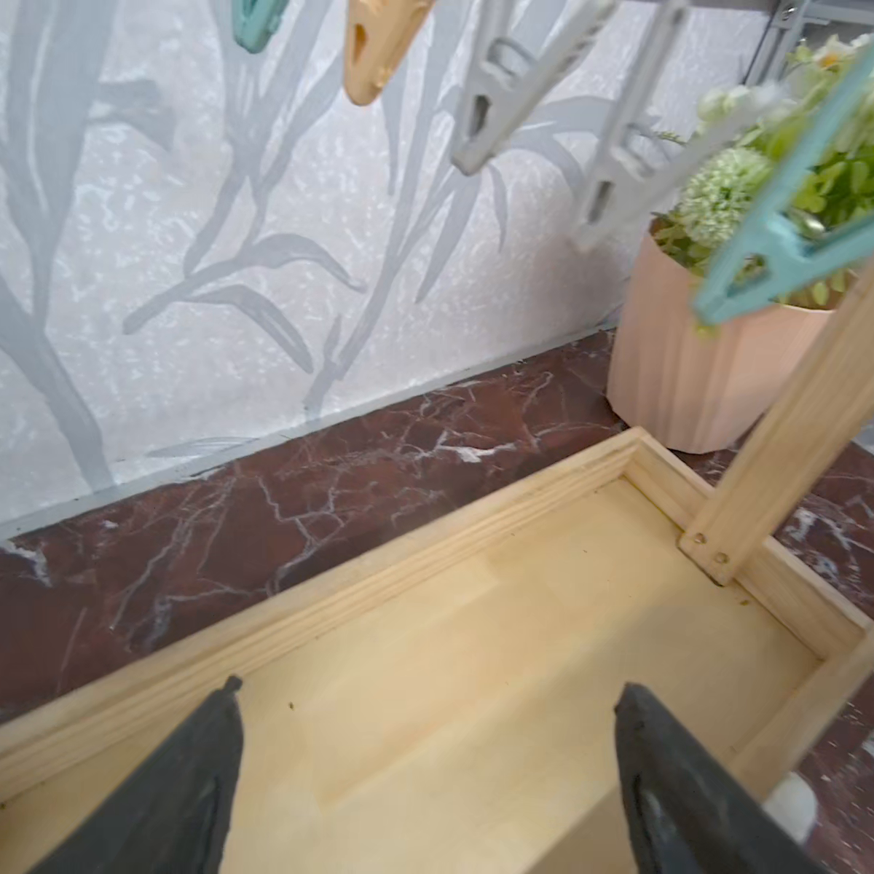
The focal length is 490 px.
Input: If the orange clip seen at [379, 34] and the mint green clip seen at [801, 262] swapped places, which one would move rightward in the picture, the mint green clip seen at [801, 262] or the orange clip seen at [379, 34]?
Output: The orange clip.
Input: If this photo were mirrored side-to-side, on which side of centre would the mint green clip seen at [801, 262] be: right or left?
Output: Left.
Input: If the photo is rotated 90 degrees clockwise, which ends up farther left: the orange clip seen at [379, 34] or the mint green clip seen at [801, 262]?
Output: The mint green clip.
